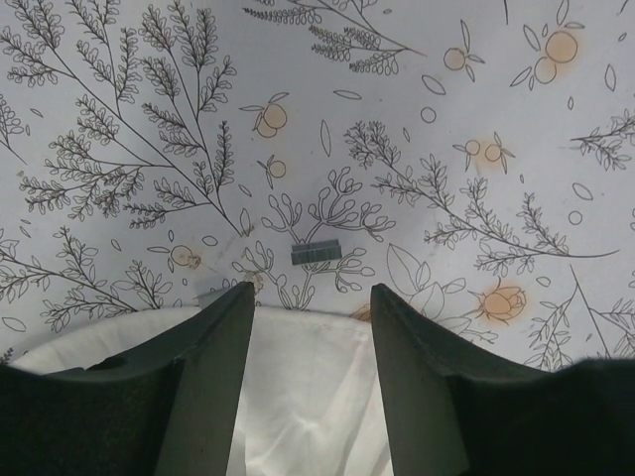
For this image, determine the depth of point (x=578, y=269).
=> 170 millimeters.
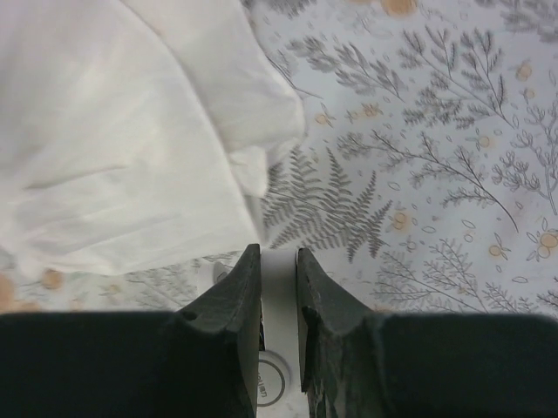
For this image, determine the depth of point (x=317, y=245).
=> 282 millimeters.
